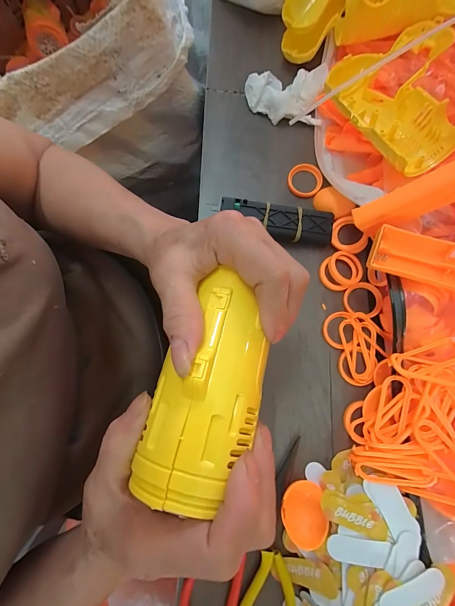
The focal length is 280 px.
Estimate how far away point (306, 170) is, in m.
0.286
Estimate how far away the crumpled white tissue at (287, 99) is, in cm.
29.9
